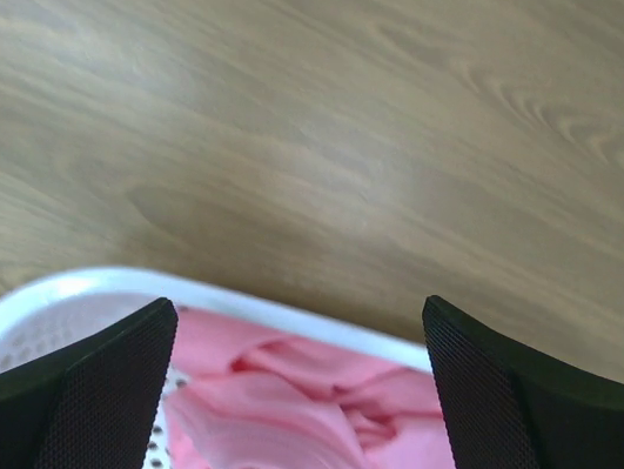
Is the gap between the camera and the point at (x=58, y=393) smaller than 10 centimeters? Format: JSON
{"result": true}
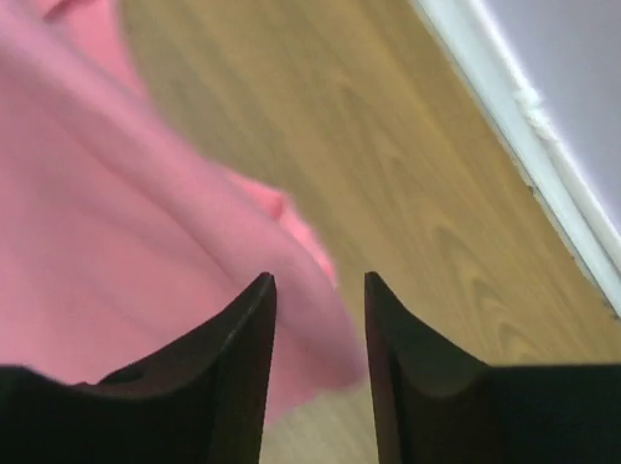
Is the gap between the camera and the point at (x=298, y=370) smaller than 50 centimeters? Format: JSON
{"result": true}
